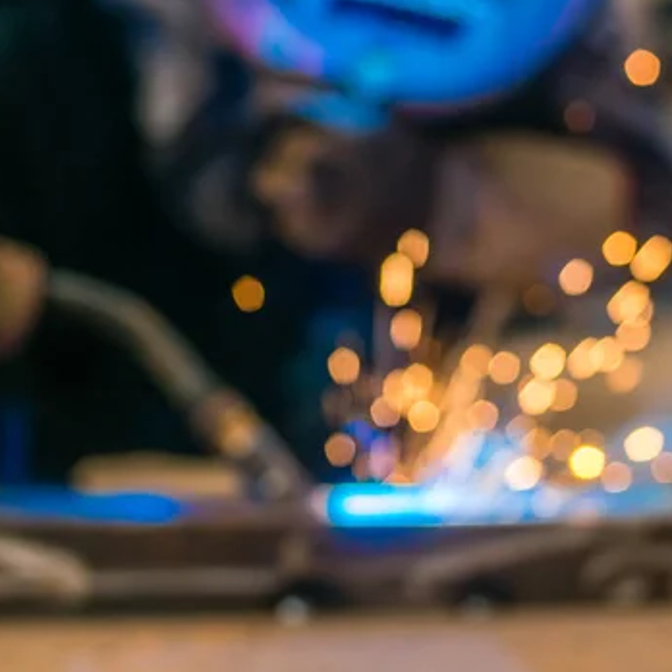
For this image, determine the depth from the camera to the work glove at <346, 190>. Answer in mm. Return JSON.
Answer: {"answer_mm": 1074}
